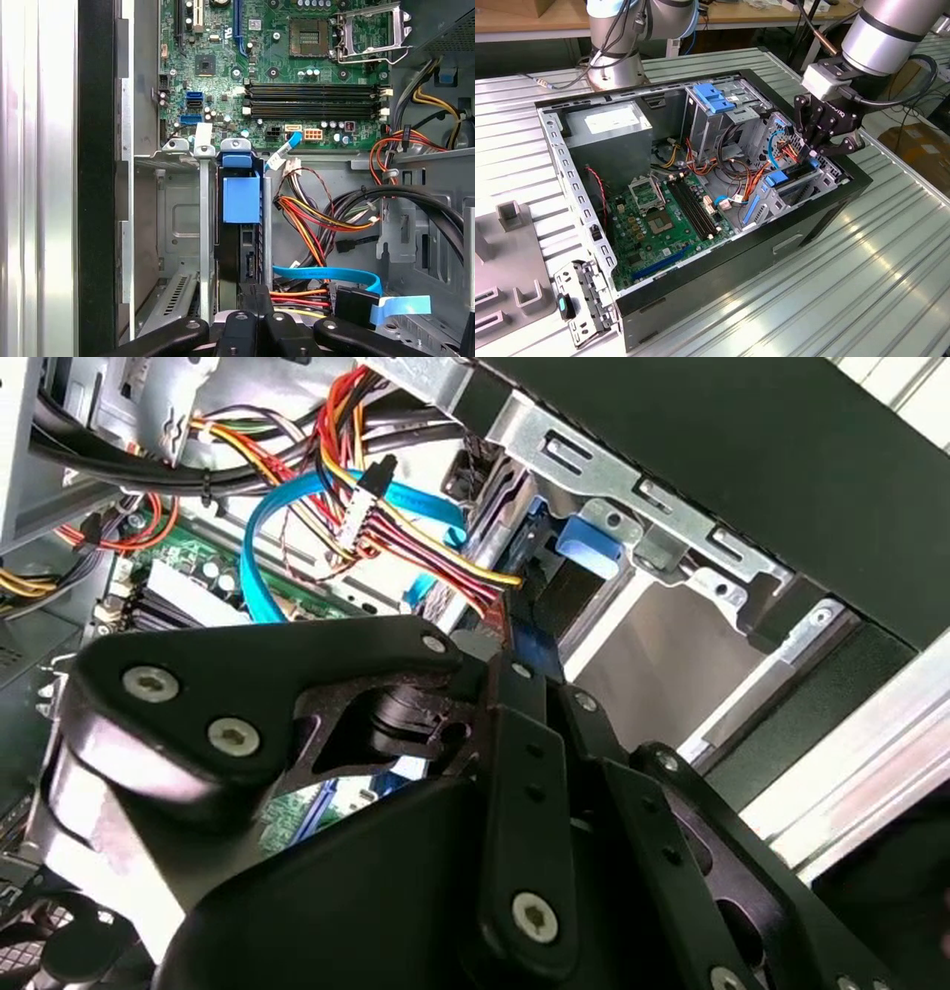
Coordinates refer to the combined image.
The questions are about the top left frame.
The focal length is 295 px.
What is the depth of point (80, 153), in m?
0.15
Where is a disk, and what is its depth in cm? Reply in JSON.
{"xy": [242, 200], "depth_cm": 16.8}
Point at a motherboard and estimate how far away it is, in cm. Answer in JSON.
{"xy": [297, 74], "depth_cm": 31.0}
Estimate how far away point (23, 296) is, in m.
0.32
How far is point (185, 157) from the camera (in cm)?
19.6
